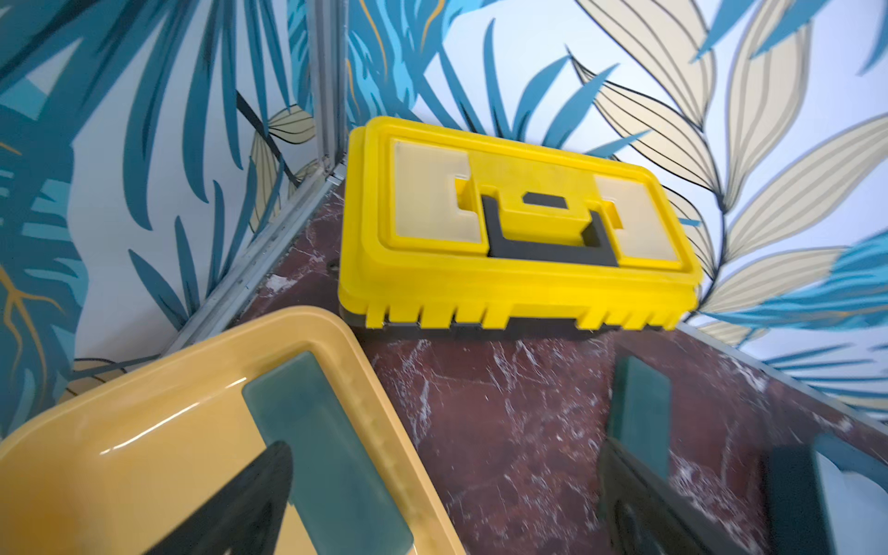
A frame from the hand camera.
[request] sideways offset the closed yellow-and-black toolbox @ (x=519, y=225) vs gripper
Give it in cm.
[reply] right: 6.9
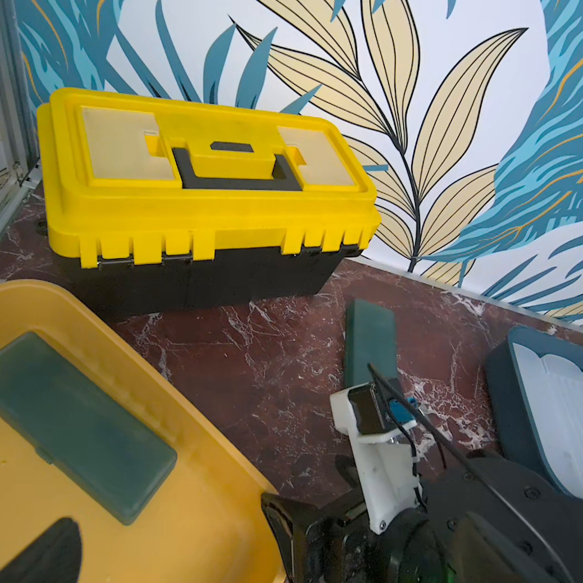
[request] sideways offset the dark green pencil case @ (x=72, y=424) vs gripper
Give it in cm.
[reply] left: 17.8
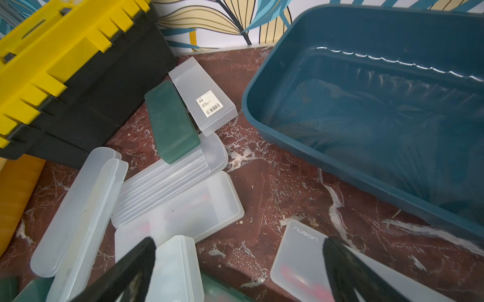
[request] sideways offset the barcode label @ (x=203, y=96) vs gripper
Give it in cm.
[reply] left: 6.7
